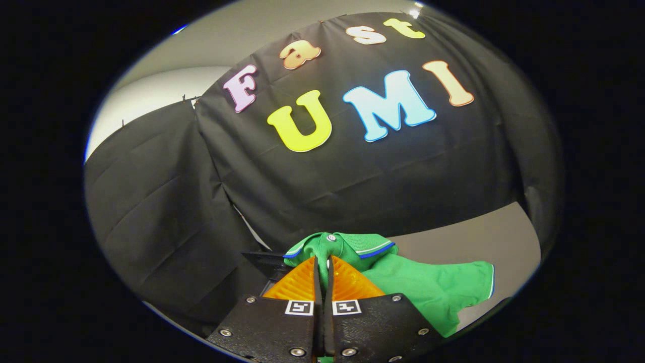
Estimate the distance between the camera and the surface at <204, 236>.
The surface at <204, 236> appears at a camera distance of 0.714 m.
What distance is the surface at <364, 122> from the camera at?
The surface at <364, 122> lies at roughly 0.699 m from the camera.
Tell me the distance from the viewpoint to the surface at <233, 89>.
In camera coordinates, the surface at <233, 89> has a depth of 0.740 m.
